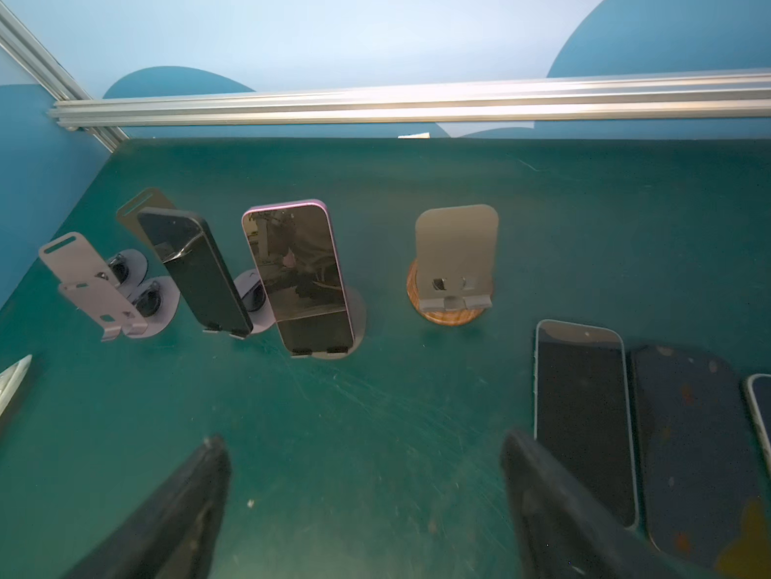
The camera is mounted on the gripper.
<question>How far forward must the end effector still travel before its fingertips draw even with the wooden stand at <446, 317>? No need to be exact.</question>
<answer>22 cm.</answer>
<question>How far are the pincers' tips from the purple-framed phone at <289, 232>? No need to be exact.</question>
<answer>19 cm.</answer>
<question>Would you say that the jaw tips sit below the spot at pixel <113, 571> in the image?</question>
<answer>No.</answer>
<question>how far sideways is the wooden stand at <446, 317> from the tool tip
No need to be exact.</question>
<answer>Right: 10 cm.</answer>
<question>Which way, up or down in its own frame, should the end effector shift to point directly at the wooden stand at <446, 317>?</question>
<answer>Down.</answer>
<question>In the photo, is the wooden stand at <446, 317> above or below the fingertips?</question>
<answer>Above.</answer>
